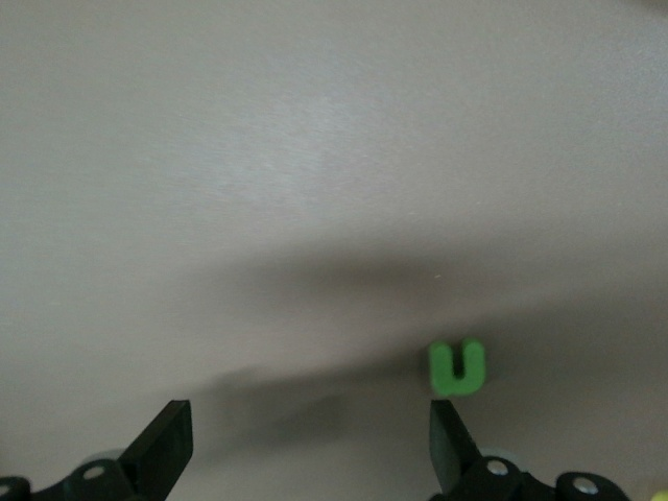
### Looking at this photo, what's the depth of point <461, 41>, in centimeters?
17.3 cm.

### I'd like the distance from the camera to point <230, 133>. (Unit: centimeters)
17.9 cm.

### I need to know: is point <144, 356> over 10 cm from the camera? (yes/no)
Yes.

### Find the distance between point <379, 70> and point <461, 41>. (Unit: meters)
0.038 m.

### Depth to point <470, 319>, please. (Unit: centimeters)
18.7 cm.

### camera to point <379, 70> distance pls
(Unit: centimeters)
17.5 cm.

